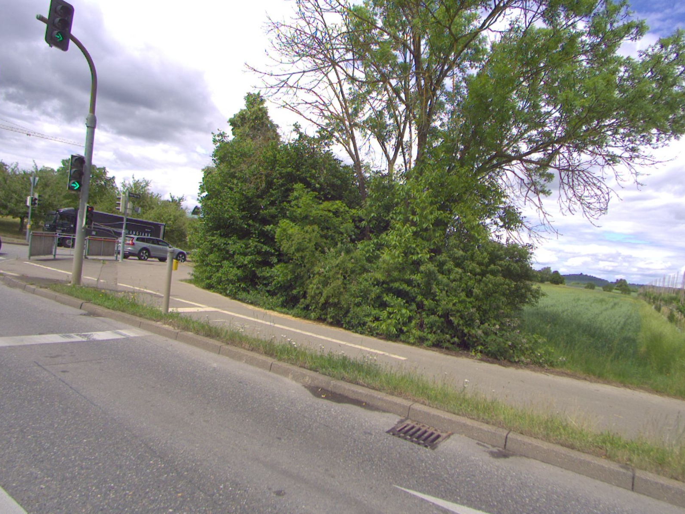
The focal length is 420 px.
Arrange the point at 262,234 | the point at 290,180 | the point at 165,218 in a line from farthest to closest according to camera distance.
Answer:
the point at 165,218 > the point at 262,234 > the point at 290,180

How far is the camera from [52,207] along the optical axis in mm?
45849

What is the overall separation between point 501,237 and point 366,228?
4.65m

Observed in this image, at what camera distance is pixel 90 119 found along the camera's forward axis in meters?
10.5

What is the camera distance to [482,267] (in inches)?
416

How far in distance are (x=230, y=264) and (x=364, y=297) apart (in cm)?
542

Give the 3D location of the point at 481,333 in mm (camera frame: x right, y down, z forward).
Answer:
(3321, 1744, 9891)

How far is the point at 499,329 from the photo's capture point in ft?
33.2

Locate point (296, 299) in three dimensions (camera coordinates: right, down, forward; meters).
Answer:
(-1.43, 1.29, 13.29)

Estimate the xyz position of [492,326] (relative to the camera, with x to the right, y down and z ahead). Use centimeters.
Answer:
(375, 168, 1037)

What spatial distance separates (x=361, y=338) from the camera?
1021cm

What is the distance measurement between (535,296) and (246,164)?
36.6ft

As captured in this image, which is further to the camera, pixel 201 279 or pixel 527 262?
pixel 201 279

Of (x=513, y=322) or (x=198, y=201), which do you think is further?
(x=198, y=201)

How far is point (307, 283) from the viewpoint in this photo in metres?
11.5

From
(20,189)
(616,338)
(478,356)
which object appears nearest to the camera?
(478,356)

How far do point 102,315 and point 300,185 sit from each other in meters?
8.07

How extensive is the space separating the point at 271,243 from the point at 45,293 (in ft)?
21.7

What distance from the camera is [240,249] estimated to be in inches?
540

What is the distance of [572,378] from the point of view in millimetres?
9147

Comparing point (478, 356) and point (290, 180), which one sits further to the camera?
point (290, 180)

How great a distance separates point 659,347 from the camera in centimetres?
1316

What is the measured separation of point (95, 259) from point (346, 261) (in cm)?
1504
